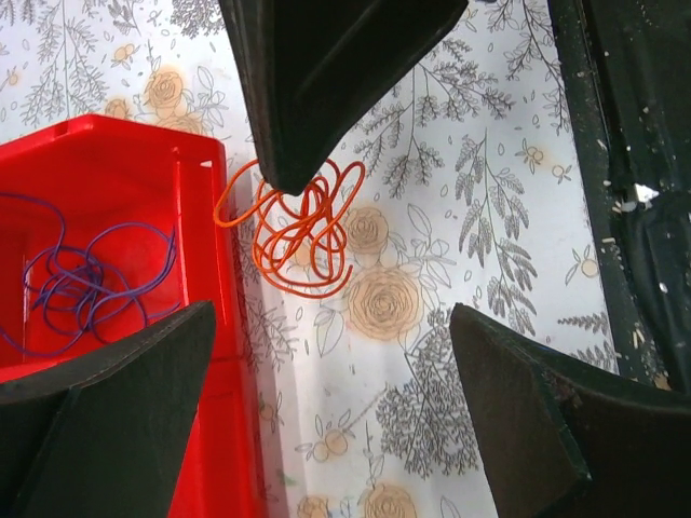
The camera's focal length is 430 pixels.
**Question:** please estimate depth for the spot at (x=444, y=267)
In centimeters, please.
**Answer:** Depth: 22.3 centimeters.

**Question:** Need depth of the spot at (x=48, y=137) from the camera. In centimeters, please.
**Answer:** That's 20.0 centimeters.

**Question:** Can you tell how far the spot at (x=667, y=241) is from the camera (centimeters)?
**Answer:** It's roughly 20.4 centimeters from the lens.

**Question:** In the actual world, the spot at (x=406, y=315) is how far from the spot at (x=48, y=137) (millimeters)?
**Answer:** Around 197 millimeters, point to point.

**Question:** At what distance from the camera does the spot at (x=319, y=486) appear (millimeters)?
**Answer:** 221 millimeters, roughly.

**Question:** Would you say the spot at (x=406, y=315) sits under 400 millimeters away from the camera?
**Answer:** Yep.

